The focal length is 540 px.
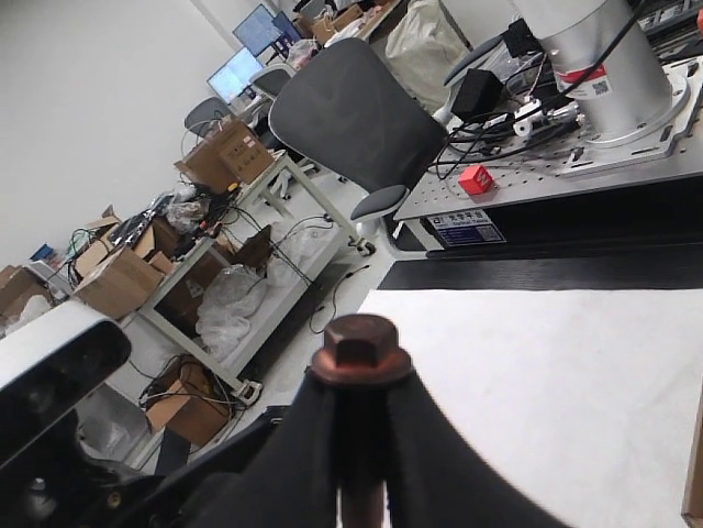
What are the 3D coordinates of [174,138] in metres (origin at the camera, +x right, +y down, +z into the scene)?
(-1.603, -0.914, 4.813)

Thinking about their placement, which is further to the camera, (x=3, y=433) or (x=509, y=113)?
(x=509, y=113)

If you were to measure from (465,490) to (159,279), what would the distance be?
268.0 cm

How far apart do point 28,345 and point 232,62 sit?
5.294m

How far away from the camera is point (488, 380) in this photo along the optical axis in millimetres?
577

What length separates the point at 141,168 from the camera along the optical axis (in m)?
4.622

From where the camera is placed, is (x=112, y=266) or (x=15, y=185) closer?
(x=112, y=266)

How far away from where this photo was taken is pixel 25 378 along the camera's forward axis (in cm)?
19.0

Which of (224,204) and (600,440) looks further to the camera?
(224,204)

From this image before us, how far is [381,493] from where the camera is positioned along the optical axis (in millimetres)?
109

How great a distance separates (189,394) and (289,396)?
1.697ft

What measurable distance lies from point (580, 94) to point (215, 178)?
2.523m

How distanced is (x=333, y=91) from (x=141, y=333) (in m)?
1.995

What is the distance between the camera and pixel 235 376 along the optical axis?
2839 millimetres

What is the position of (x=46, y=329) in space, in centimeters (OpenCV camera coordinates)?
(-12.1, 3.5, 21.3)

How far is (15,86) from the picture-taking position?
411.4cm

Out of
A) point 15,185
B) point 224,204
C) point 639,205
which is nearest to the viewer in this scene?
point 639,205

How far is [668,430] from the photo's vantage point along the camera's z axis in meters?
0.420

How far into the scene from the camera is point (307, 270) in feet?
10.260

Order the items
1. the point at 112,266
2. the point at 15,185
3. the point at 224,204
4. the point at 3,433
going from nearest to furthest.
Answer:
the point at 3,433 → the point at 112,266 → the point at 224,204 → the point at 15,185

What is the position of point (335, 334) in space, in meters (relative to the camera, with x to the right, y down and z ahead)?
(-0.004, 0.018, 0.101)

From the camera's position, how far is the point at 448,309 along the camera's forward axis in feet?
2.326

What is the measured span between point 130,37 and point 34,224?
5.743 ft
